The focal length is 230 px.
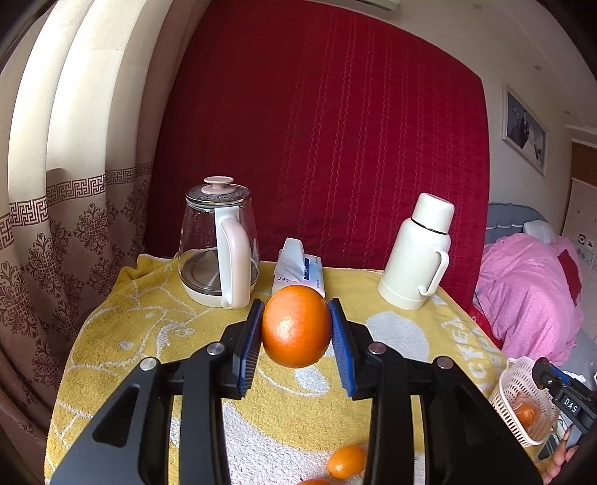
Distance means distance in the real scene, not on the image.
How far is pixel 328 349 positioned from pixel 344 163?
2.524 feet

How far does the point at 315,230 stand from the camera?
3.028 feet

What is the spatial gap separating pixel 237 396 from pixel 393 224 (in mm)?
1005

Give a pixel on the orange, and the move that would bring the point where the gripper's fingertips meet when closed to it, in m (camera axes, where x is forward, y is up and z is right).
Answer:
(296, 327), offset (-0.035, 0.000, 0.000)

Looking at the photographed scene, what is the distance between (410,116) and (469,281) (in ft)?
3.10

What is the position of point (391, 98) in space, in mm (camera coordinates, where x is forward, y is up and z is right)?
(843, 693, 450)

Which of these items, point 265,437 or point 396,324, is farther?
point 396,324

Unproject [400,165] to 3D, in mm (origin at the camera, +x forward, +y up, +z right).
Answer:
(908, 364, 471)

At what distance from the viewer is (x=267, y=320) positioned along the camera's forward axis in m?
0.10

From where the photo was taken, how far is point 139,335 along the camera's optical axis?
26.2 centimetres

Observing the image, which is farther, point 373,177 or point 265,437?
point 373,177

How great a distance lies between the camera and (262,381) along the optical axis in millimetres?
258

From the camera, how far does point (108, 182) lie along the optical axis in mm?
526

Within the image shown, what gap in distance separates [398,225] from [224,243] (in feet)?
2.82

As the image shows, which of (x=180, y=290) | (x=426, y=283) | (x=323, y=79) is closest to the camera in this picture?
(x=180, y=290)

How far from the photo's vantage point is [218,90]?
770 mm

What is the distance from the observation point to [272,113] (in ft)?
2.68

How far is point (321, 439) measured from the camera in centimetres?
19.3
